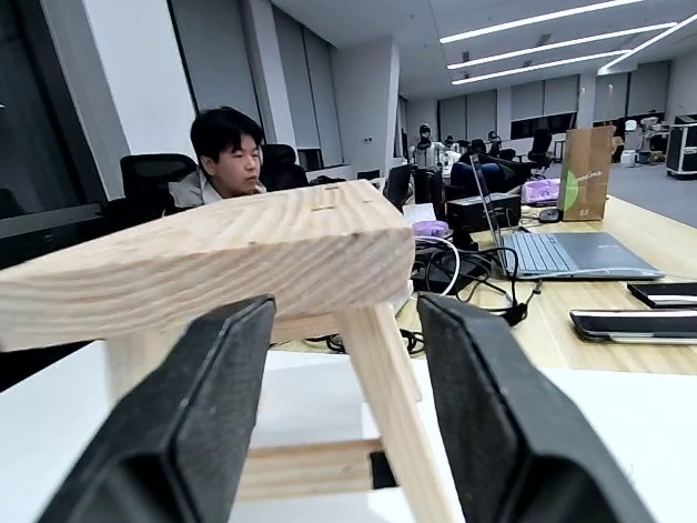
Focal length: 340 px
is the camera less than 60 cm away from point [684, 233]
Reply YES or NO.
Answer: NO
If you measured from the camera, would point [498, 339] or point [559, 250] be closer?
Answer: I'd say point [498, 339].
Depth of point [271, 324] from the viewer?
Answer: Point [271, 324] sits about 11.0 cm away.
What's the camera depth reading for point [222, 498]?
Answer: 6.4 cm from the camera.
